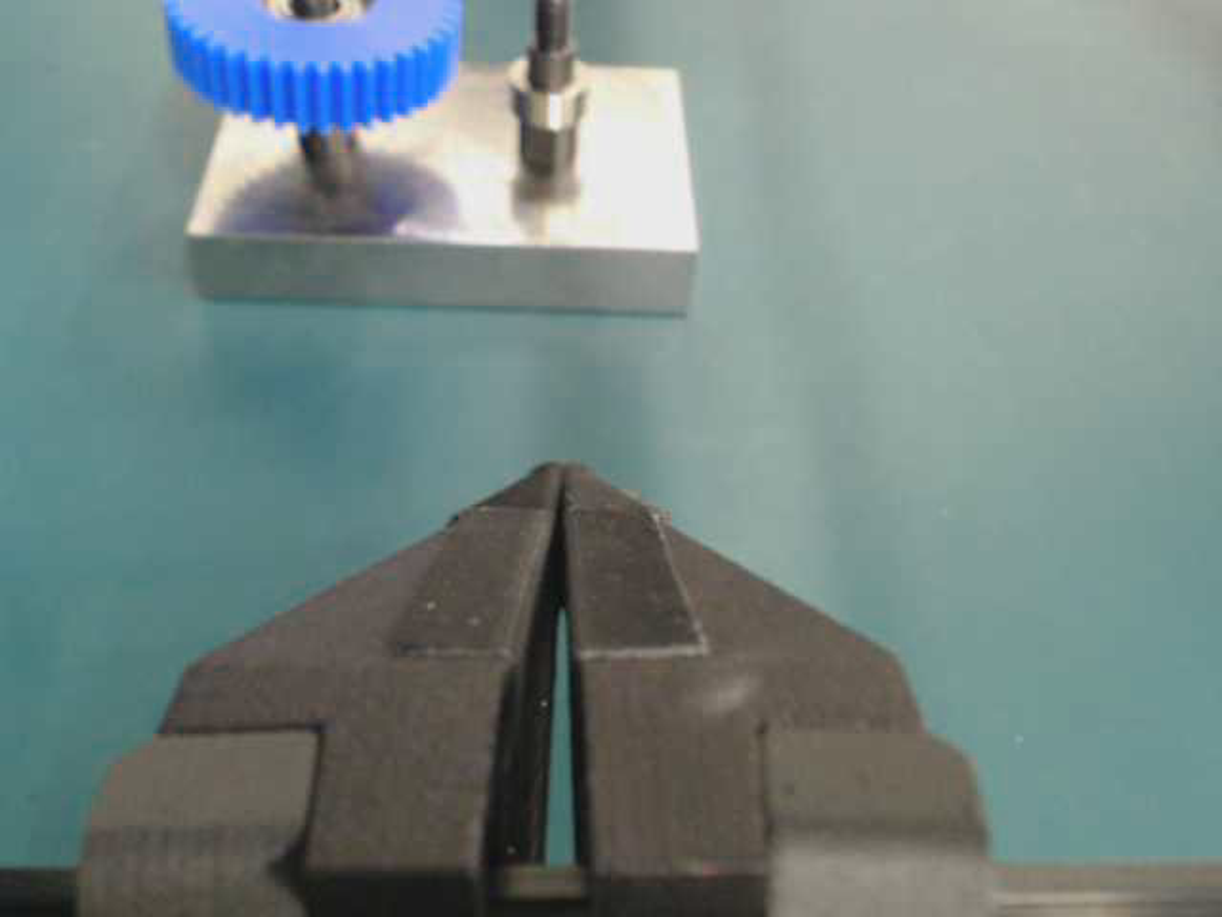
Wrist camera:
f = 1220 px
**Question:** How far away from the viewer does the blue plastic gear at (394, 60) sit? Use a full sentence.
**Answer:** In camera coordinates, the blue plastic gear at (394, 60) has a depth of 33.6 centimetres.

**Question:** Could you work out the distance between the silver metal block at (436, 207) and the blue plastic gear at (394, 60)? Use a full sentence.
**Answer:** The distance separating the silver metal block at (436, 207) and the blue plastic gear at (394, 60) is roughly 4.9 centimetres.

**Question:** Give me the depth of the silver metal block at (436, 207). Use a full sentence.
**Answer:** The silver metal block at (436, 207) lies at roughly 37.1 centimetres from the camera.

